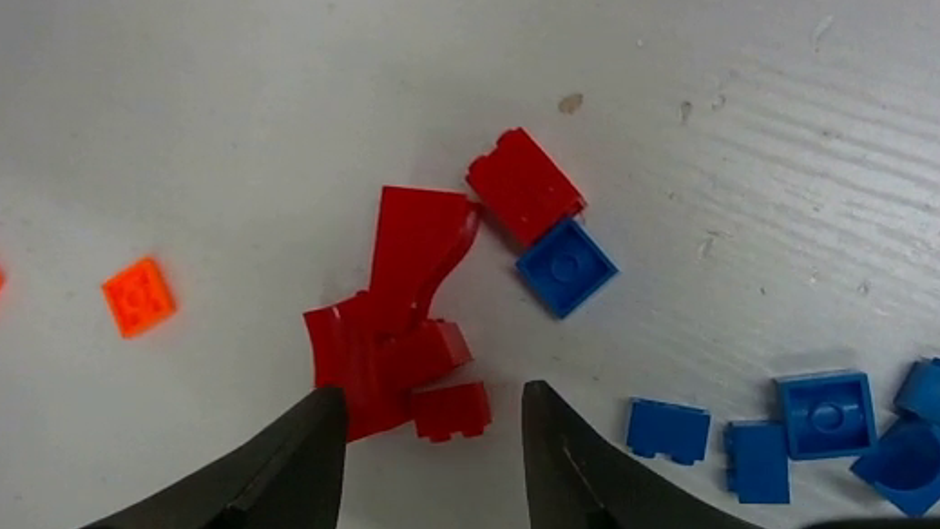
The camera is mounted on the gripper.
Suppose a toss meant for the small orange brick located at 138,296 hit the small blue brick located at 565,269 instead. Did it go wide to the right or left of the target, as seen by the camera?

Right.

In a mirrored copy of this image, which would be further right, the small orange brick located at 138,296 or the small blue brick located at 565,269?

The small orange brick.

